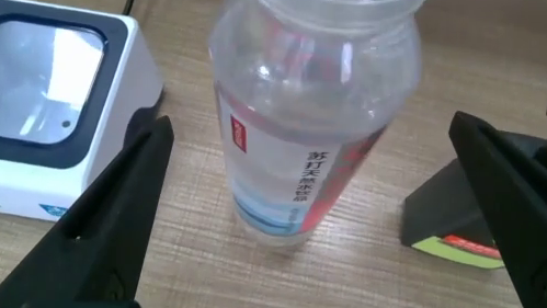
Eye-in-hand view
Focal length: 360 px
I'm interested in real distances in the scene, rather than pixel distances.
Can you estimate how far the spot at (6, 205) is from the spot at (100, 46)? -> About 10.8 centimetres apart.
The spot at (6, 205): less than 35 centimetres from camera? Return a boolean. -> True
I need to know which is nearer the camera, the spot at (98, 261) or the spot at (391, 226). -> The spot at (98, 261) sits closer.
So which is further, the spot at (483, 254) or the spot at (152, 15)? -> The farther one is the spot at (152, 15).
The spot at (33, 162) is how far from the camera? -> About 18.4 centimetres from the camera.
